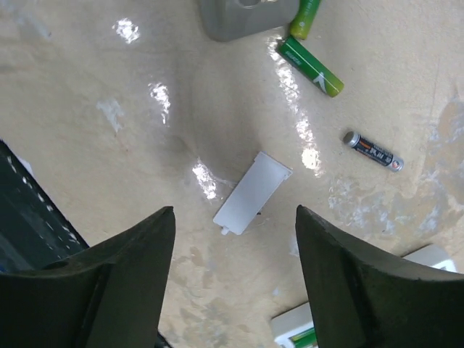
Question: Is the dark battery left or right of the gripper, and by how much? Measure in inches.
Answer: right: 3 in

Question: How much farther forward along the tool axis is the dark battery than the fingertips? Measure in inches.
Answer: about 2 in

